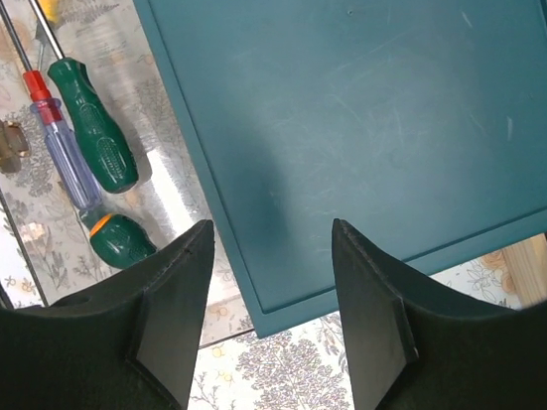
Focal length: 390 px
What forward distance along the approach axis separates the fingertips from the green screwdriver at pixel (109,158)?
99 millimetres.
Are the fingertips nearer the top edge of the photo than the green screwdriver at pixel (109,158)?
No.
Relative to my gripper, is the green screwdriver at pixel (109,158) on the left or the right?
Left.
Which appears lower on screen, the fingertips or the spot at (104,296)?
The spot at (104,296).
